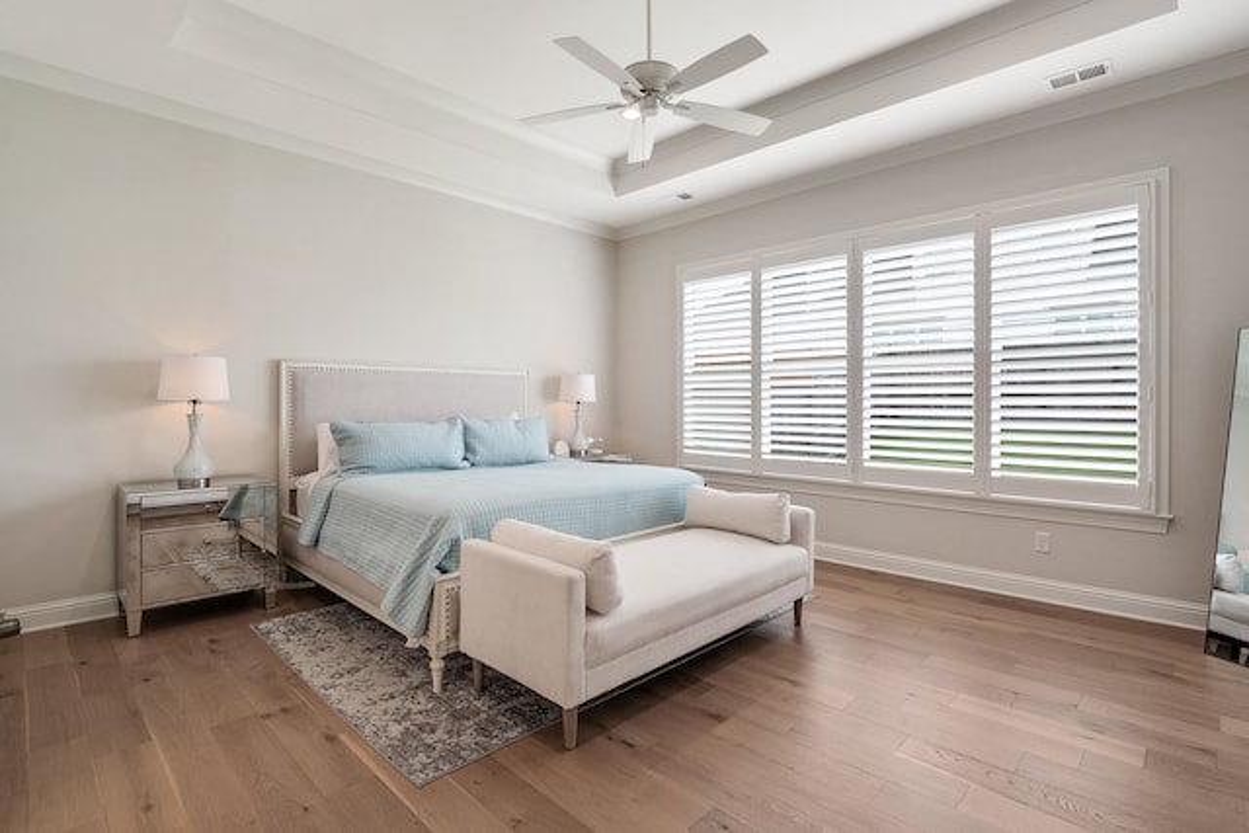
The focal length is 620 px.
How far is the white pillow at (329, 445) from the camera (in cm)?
392.6
